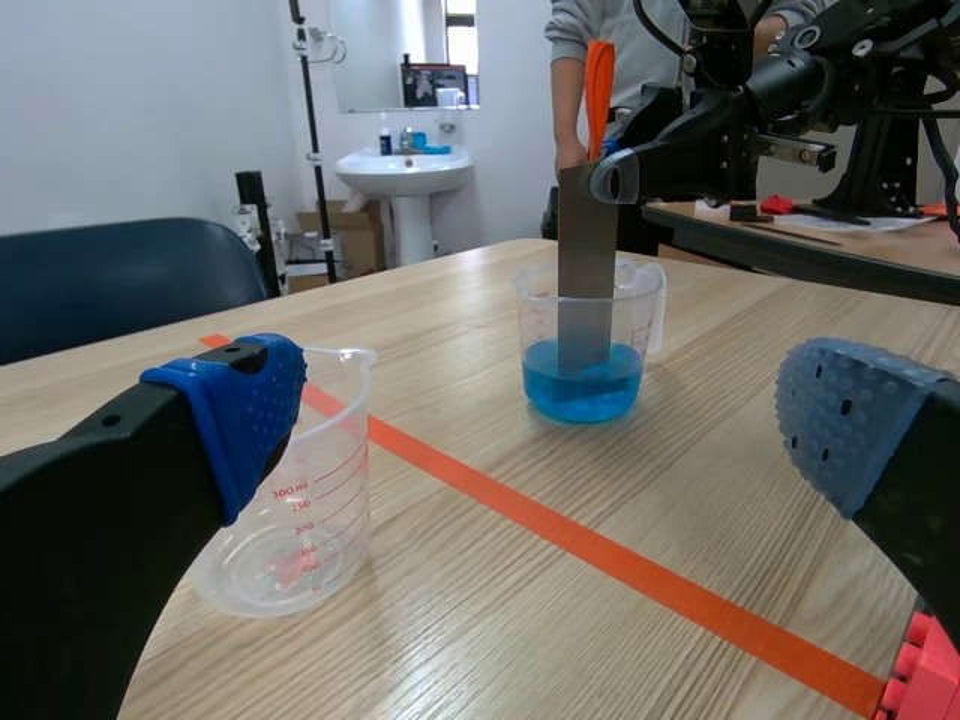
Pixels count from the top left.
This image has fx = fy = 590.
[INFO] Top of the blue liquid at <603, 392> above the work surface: 49 mm.
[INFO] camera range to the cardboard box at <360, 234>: 2506 mm.
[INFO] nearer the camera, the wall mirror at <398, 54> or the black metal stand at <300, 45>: The black metal stand.
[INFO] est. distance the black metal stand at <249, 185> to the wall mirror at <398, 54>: 1598 mm.
